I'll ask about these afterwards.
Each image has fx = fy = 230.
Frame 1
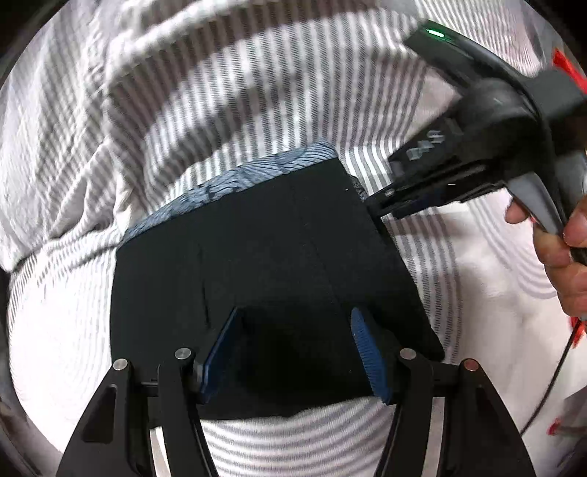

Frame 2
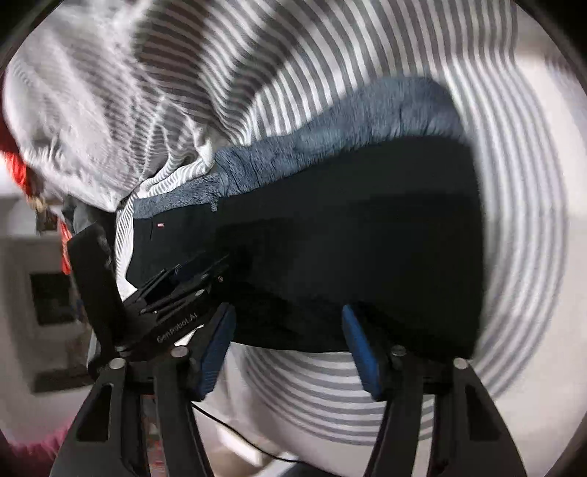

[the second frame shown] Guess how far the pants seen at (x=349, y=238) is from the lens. Approximately 16.8 cm
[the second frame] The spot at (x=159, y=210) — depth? Approximately 35.3 cm
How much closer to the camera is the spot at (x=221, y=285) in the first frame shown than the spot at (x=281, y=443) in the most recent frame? 7.9 cm
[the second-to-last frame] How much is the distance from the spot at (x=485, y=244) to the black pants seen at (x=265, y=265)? Approximately 26.7 cm
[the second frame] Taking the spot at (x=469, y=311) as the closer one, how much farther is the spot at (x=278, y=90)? Approximately 9.0 cm
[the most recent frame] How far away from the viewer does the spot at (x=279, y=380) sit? Approximately 21.3 cm
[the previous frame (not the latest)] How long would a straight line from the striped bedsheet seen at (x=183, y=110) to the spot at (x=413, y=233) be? Approximately 28.2 cm
